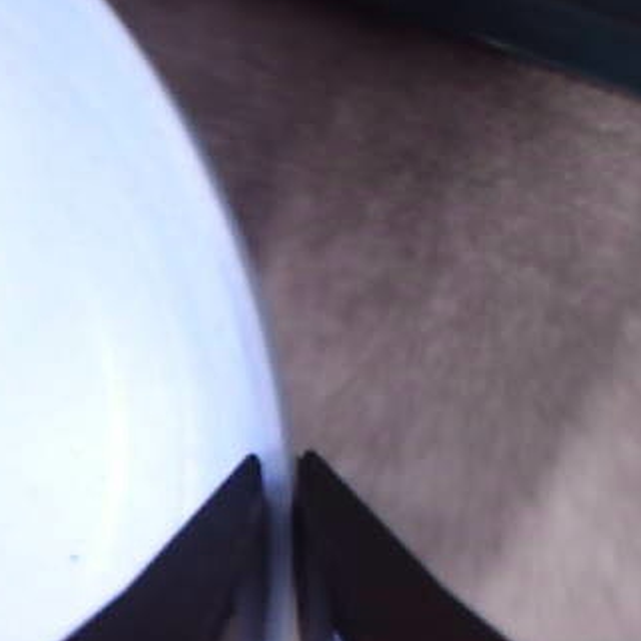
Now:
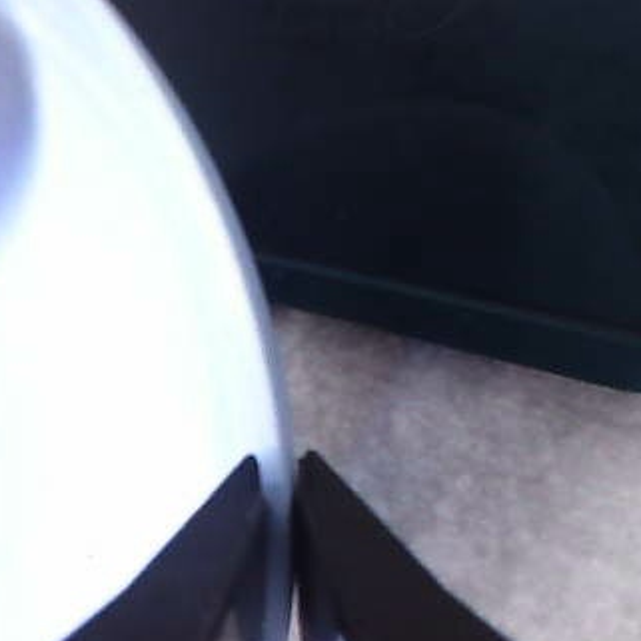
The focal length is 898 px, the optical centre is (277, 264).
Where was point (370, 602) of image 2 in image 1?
on the gripper
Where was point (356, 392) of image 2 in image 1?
[297, 73]
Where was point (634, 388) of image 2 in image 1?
[622, 89]
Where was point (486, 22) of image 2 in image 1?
out of view
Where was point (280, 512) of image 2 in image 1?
on the gripper
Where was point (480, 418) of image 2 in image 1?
[436, 113]
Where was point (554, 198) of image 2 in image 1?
out of view
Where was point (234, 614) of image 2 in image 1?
on the gripper
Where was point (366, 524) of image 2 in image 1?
on the gripper
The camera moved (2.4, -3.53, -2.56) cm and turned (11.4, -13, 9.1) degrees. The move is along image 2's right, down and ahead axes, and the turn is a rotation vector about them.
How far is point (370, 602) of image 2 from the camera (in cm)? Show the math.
Same point in image 1: it moves with the camera, so can't triangulate
Depth by eye ≈ 8.1 cm
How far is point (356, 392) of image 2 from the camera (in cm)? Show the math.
Same point in image 1: (297, 73)
Lens distortion: small
Corrected for the turn = (297, 73) rotated by (-11.4, 13, -9.1) degrees = (486, 235)
Parallax in y = 235 - 392 = -157 px
Pixels from centre = 235 - 264 = -29 px
Depth = (focal length × move down - pixels from centre × move ahead) / parallax = (898 × (-3.53) - (-29) × (-2.56)) / (-157) = (-3169.94 - 74.24) / (-157) = -3244.18 / (-157) = 20.7 cm
